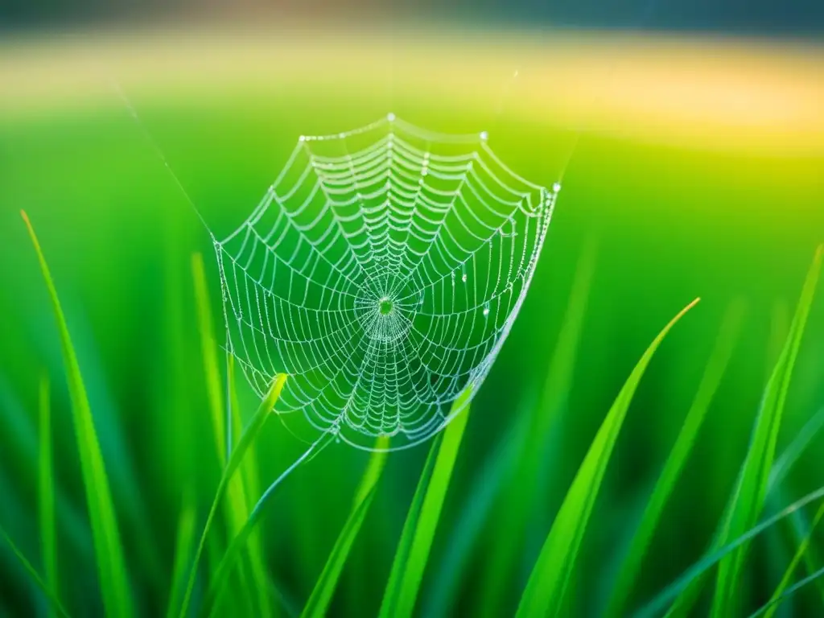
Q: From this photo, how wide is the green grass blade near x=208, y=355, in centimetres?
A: 0.7 centimetres.
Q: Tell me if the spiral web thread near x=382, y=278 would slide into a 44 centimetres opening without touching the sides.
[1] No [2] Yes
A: 2
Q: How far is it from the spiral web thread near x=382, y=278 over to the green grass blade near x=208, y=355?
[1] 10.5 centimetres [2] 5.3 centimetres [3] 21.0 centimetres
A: 1
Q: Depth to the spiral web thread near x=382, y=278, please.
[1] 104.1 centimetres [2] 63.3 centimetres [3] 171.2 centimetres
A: 2
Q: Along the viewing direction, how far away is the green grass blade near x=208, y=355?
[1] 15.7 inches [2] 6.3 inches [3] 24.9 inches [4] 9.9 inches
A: 3
